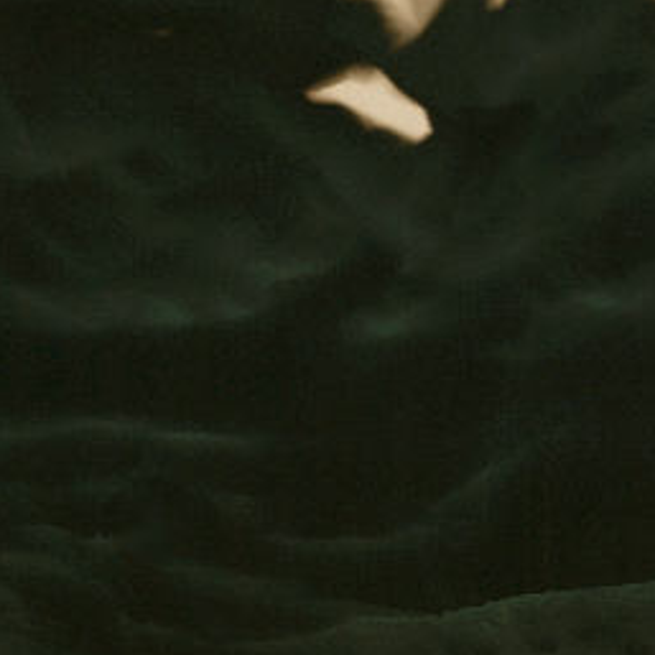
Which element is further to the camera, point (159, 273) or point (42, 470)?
point (42, 470)

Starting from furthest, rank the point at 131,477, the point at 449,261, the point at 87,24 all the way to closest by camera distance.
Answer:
the point at 131,477 > the point at 449,261 > the point at 87,24

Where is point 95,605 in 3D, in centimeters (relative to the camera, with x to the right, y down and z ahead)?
(-333, 382, 1344)

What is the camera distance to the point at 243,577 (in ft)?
39.5

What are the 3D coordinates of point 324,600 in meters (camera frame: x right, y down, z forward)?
(0.02, 3.55, 12.43)

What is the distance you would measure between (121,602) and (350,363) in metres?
5.60

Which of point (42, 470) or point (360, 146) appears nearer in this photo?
point (360, 146)

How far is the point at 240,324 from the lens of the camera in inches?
385

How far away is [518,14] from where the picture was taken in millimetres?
7398

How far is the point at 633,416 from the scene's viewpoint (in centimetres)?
1197

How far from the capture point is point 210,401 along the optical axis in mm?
9188

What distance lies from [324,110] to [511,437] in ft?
20.0

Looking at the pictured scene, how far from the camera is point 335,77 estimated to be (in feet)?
22.1

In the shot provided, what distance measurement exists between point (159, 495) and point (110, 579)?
7.90 feet

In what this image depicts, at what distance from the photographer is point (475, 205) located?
852 centimetres

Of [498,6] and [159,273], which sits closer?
[498,6]

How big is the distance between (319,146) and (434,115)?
1182mm

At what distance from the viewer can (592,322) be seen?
11354 mm

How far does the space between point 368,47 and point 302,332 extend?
147 inches

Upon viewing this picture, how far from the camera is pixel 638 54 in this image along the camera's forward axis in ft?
25.6

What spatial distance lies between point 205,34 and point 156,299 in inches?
141

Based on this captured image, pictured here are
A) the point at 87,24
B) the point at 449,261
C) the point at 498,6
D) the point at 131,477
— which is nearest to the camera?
the point at 87,24

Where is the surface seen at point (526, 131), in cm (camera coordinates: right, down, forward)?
(210, -207, 824)
